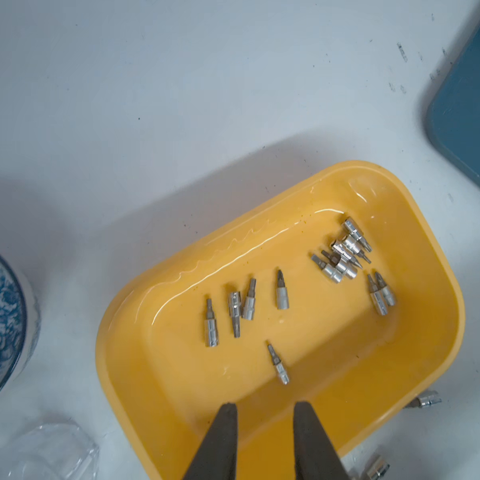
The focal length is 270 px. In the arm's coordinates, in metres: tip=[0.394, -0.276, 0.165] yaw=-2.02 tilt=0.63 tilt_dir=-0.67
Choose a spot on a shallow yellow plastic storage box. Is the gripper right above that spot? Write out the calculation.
Shallow yellow plastic storage box: pixel (361, 361)
Where the gripper would land: (216, 335)
Gap right in the image ~ 0.130 m
Gap up in the image ~ -0.023 m
Image right, in the arm's axes = (cos(yaw), sin(yaw)) = (cos(-2.02), sin(-2.02)) = (-0.434, -0.901)
Image up, in the arm's axes = (-sin(yaw), cos(yaw)) = (0.901, -0.434)
Move = gap right * image right + gap up * image up = 0.130 * (-0.434, -0.901) + (-0.023) * (0.901, -0.434) = (-0.077, -0.107) m
New position = tip + move = (0.394, -0.276) + (-0.077, -0.107) = (0.317, -0.383) m
Length of the move = sqrt((-0.077)**2 + (-0.107)**2) = 0.132 m
Lined up (within 0.02 m)? 0.132 >= 0.02, so no
